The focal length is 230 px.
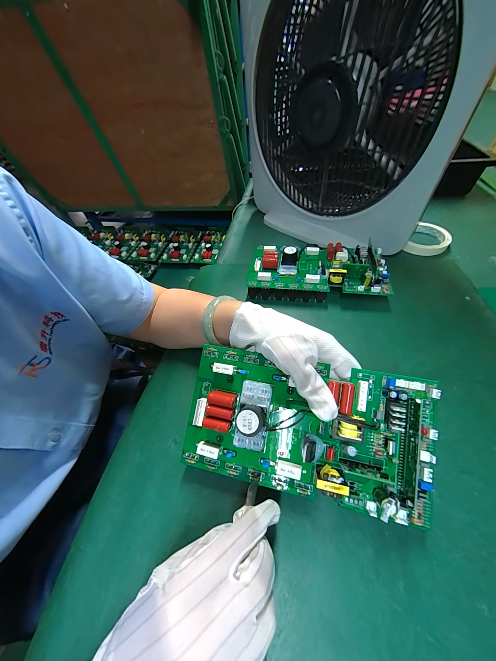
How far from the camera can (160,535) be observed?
22.0cm

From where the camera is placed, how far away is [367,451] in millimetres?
211

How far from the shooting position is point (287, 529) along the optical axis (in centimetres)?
21.8

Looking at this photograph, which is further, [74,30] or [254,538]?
[74,30]

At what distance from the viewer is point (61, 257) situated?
0.227 m

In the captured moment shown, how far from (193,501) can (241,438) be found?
3.34 inches

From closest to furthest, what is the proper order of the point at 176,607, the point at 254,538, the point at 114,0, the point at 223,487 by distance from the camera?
the point at 176,607 < the point at 254,538 < the point at 223,487 < the point at 114,0

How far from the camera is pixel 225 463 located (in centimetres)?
23.0

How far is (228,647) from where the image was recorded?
0.405ft

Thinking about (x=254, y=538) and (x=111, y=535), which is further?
(x=111, y=535)

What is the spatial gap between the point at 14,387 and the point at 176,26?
75.2cm

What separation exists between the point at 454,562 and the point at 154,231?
1.143 metres

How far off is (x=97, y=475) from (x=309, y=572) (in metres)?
0.312

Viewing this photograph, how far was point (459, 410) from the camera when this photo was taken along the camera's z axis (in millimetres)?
268

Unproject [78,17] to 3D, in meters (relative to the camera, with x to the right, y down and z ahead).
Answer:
(-0.375, -0.694, 0.506)

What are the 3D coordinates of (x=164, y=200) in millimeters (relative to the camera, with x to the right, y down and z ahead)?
(-331, -511, 901)

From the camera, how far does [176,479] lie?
0.248 m

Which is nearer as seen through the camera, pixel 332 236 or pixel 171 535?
pixel 171 535

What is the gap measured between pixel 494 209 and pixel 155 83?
872 mm

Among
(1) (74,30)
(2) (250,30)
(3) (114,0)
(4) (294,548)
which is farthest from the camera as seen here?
(1) (74,30)

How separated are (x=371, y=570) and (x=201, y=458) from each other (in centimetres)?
17.5

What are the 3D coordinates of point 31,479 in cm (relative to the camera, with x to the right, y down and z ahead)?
(-22.6, 15.6, 23.8)

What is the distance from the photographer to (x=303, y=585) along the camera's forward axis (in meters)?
0.195
